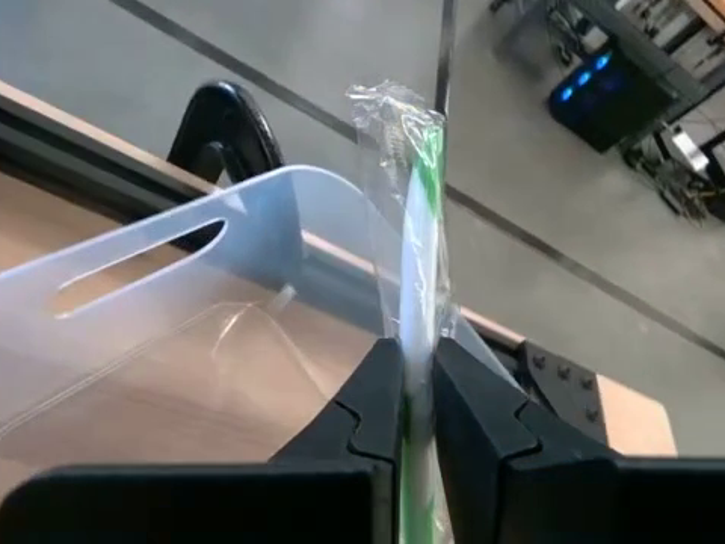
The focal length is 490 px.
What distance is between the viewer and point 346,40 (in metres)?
2.095

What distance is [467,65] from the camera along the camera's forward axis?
265.4cm

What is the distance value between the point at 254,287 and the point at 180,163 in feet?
0.264

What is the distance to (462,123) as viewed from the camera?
7.519 feet

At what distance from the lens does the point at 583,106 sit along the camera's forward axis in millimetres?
2906

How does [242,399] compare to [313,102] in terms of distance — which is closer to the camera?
[242,399]

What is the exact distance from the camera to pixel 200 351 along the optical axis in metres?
0.197

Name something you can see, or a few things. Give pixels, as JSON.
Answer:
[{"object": "clear wrapper", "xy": [413, 227]}, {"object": "clear see-through plastic bin", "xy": [109, 380]}]

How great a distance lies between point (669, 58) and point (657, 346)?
70.31 inches

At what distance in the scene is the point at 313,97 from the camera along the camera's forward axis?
5.784 feet

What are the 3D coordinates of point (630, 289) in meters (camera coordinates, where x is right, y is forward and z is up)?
(1.318, 2.371, -0.086)

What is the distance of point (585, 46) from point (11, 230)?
3.565m

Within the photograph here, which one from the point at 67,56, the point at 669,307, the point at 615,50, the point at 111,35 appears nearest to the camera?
the point at 67,56

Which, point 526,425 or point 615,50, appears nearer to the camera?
point 526,425

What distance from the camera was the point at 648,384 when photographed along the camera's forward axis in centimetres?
202.3

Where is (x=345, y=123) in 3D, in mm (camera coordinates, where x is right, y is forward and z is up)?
(-63, 1789, 542)

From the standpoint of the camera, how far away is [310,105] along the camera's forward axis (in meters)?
1.736

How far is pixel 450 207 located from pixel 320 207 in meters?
1.775
